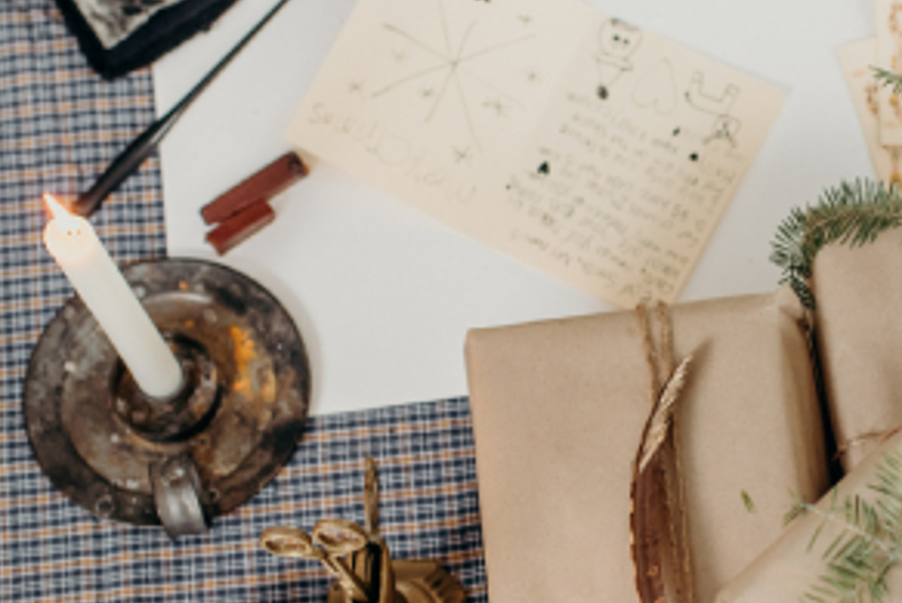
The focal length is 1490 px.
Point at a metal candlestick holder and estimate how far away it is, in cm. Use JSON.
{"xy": [183, 428], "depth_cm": 71.5}
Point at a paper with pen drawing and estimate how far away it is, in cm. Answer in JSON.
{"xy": [535, 119], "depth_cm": 77.2}
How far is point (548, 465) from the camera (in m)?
0.587
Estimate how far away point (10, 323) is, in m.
0.755
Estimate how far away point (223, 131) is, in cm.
76.8
